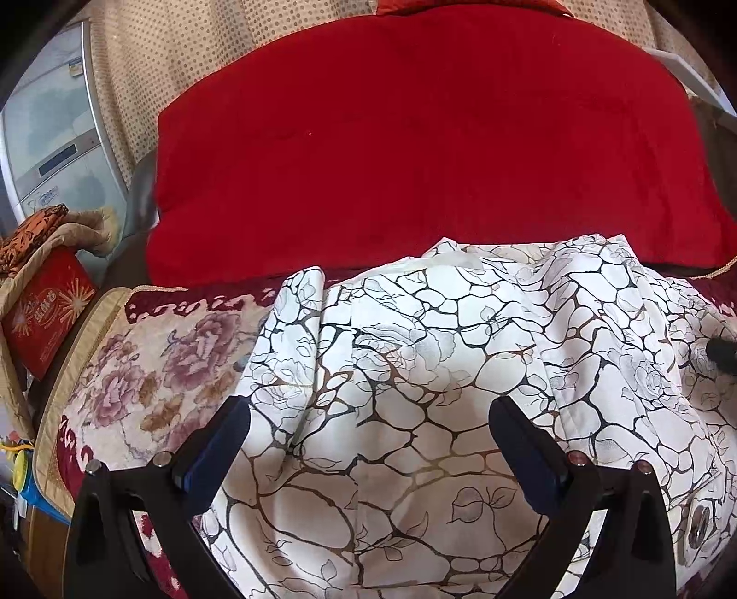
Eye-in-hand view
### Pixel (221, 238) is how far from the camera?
46.6 centimeters

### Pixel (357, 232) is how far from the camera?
40.1 centimeters

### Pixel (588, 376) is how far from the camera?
12.3 centimeters

